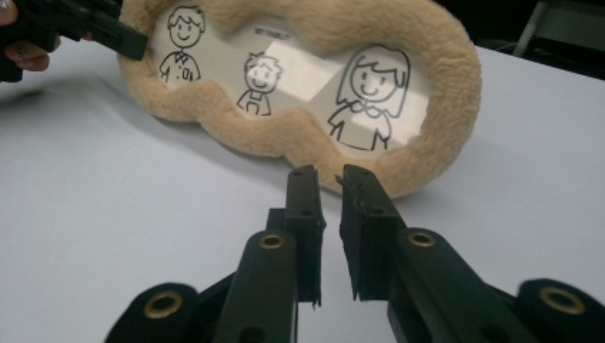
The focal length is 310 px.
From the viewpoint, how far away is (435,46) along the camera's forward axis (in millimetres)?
174

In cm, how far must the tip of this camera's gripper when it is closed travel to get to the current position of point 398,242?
4.5

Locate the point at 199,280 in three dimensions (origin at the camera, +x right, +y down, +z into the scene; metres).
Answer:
(-0.061, 0.065, 0.183)

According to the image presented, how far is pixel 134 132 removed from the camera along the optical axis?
27.8cm

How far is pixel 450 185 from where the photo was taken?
234 mm

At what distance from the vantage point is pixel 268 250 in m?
0.068

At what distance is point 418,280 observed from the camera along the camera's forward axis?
0.060 meters

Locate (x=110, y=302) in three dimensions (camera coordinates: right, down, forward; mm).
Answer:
(-109, 74, 175)

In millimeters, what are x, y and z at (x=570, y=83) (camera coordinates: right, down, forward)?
(291, -95, 335)

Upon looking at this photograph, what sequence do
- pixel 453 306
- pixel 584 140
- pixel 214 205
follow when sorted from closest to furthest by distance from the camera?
pixel 453 306 < pixel 214 205 < pixel 584 140

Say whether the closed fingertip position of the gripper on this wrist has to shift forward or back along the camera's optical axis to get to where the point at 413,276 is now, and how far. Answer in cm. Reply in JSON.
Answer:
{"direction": "back", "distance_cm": 5.0}

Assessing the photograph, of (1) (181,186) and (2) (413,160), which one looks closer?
(2) (413,160)

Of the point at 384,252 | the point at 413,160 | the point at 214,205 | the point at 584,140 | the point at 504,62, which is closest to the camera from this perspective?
the point at 384,252

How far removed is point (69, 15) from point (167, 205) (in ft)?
0.564

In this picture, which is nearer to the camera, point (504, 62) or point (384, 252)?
point (384, 252)

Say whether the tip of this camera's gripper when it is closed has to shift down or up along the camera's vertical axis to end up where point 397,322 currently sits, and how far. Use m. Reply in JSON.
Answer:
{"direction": "down", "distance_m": 0.028}

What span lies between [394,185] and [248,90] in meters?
0.129

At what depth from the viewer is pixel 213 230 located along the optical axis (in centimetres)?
20.7

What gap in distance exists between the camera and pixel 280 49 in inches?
8.95

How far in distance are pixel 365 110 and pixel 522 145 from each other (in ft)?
0.525

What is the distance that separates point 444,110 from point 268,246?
0.152 meters

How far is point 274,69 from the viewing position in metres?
0.230

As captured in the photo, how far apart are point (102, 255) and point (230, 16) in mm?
186

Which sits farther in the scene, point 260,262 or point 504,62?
point 504,62

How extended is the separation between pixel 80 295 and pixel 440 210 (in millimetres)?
233

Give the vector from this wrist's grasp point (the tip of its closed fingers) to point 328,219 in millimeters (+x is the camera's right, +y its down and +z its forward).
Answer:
(10, 26, 101)

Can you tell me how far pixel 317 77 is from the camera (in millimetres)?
219
